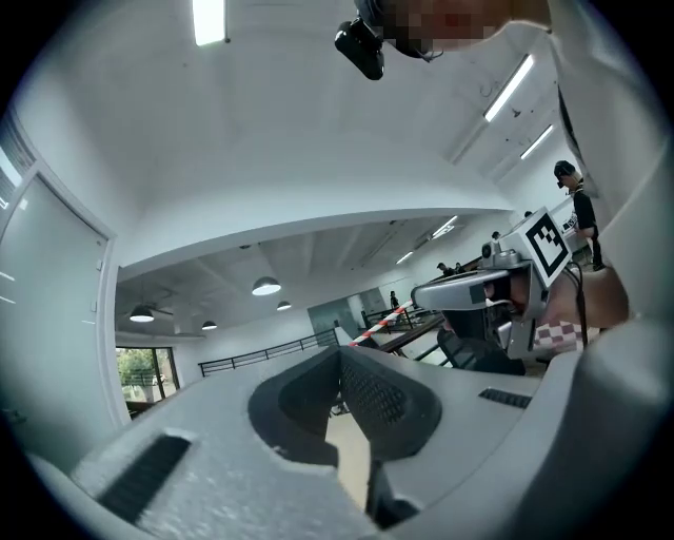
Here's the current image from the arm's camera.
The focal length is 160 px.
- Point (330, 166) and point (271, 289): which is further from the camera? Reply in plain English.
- Between point (330, 166) and point (271, 289), the object deeper in the scene is point (271, 289).
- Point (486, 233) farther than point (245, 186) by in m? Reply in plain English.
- The extra depth of point (486, 233) over point (245, 186) is 3.38 m.
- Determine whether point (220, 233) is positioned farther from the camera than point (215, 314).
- nope
